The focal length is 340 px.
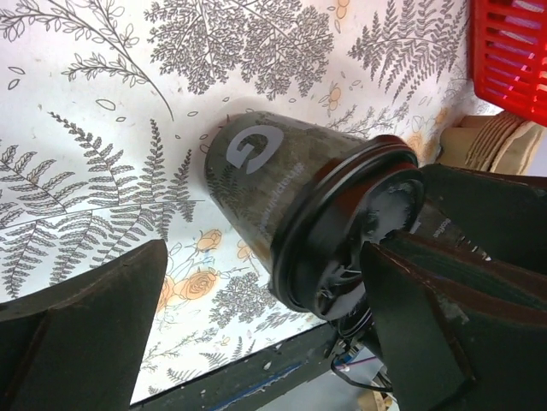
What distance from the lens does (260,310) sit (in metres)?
0.32

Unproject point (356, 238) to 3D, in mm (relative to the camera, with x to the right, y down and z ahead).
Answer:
(37, 12, 138)

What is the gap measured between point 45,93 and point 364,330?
52.9cm

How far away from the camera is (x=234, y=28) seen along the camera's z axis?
0.558 ft

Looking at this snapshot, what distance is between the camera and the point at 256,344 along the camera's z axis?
13.89 inches

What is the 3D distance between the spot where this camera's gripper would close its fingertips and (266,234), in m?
0.007

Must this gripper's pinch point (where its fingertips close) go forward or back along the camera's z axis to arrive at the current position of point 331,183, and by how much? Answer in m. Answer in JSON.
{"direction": "back", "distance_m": 0.022}

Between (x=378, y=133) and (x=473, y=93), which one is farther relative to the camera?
(x=473, y=93)

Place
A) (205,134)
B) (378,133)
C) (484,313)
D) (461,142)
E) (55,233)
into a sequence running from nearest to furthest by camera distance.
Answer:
1. (484,313)
2. (55,233)
3. (205,134)
4. (378,133)
5. (461,142)

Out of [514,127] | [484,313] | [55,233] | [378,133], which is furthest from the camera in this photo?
[514,127]

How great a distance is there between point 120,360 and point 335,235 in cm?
8.5

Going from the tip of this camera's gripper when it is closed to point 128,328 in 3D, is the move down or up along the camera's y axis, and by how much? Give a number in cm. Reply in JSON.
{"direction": "down", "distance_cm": 2.2}

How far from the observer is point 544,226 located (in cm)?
16.9

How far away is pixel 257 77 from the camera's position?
19.3cm

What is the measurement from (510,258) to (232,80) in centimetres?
18.7

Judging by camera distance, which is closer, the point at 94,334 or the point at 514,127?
the point at 94,334

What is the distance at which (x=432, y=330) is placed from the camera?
8.6 centimetres

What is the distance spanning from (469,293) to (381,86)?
22.1cm

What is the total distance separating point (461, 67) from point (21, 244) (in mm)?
389

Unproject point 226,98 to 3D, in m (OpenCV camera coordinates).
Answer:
(-0.022, -0.061, 0.187)

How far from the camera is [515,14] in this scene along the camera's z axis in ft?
0.84

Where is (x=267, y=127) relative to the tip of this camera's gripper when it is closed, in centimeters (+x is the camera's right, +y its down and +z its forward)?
(0.2, -6.1, 2.6)

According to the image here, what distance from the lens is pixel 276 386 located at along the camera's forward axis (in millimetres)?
441

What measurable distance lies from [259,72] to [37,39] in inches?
4.22

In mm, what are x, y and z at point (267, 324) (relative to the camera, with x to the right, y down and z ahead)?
(0, 119, 345)

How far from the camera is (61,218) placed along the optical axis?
0.535 ft

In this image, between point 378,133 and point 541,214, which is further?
point 378,133
